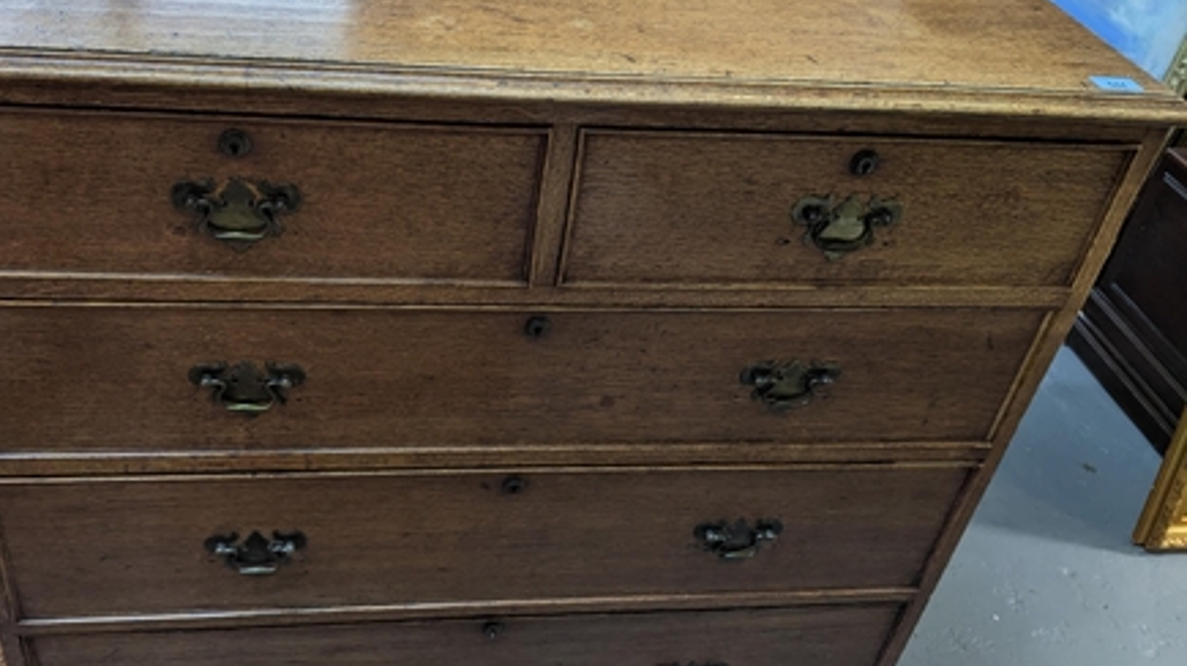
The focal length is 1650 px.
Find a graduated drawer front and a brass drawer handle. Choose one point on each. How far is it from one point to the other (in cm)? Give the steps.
Graduated drawer front: at (470, 378), depth ≈ 148.0 cm
Brass drawer handle: at (238, 208), depth ≈ 136.4 cm
Offset across the image ≈ 23.7 cm
Depth offset = 148.0 − 136.4 = 11.6 cm
Total distance = √(offset across the image² + depth offset²) = √(23.7² + 11.6²) = 26.4 cm
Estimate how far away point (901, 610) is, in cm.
171.7
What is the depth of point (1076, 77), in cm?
143.0
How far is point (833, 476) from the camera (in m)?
1.594
